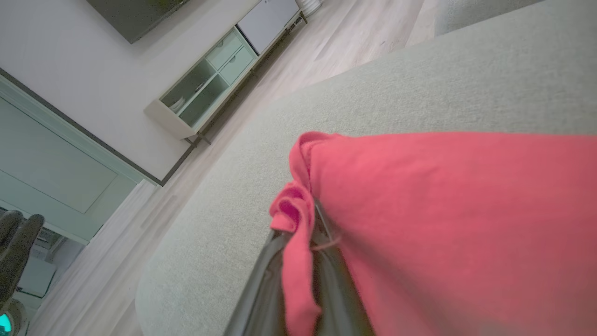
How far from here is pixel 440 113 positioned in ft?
0.569

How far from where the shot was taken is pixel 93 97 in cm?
160.3

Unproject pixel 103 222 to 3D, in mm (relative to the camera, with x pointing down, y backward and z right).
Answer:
(362, -2283, -1985)

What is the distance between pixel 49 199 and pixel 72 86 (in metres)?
1.155

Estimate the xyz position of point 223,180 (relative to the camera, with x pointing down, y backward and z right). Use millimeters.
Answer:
(-10, -368, -121)

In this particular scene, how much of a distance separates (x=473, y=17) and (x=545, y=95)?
36.9 cm

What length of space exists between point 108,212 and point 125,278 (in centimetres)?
138.7

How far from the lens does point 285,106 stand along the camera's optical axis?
0.411 meters

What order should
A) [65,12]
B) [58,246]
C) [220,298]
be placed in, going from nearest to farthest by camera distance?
[220,298], [65,12], [58,246]

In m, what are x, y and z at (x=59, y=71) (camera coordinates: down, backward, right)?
(-0.774, -1.452, -1.605)

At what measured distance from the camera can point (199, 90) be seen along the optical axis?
1.875m

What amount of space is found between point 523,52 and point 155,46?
7.982 ft

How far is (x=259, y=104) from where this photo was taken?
1.791 m

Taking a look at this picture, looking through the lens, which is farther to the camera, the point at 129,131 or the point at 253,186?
the point at 129,131

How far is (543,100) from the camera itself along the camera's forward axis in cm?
13.0

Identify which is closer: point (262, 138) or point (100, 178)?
point (262, 138)

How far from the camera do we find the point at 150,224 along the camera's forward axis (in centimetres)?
161.7

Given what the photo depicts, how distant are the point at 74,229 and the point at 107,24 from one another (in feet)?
6.023

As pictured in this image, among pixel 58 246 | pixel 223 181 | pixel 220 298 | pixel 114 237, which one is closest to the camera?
pixel 220 298

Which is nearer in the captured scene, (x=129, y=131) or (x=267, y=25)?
(x=129, y=131)

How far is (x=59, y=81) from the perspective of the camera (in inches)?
57.40

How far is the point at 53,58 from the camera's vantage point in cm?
142.0

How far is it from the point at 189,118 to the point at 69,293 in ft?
5.931
